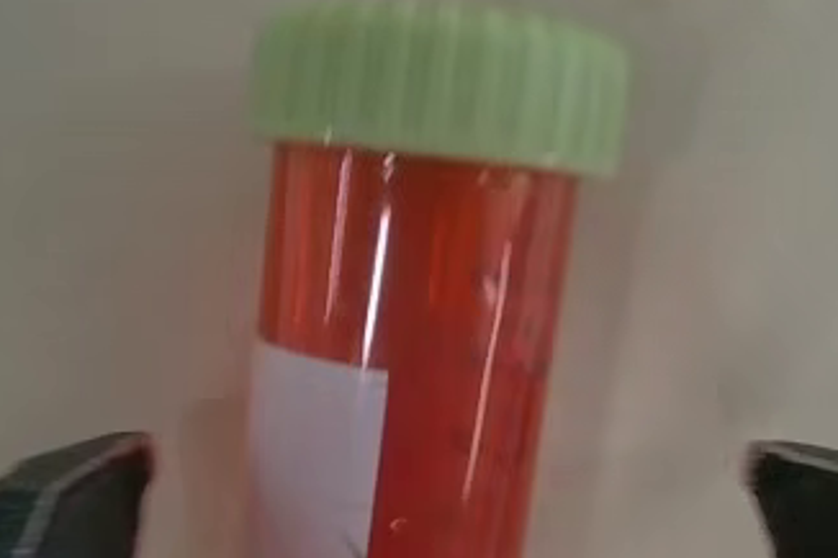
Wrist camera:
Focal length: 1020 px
[INFO] object width the green cap: 1.4 cm
[INFO] the green cap range from camera: 8.7 cm
[INFO] longest side of the green cap: 3.5 cm
